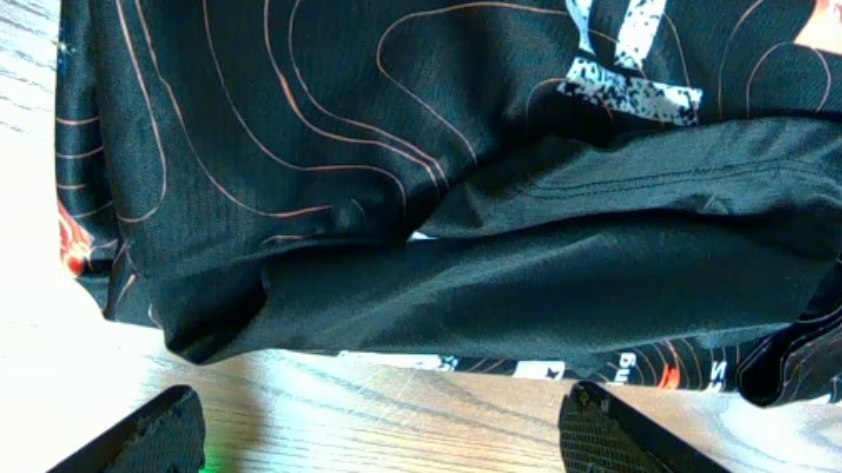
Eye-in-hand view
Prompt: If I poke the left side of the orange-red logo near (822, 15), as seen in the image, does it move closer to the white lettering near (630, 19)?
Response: No

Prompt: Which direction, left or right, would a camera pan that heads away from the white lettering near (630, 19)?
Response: Left

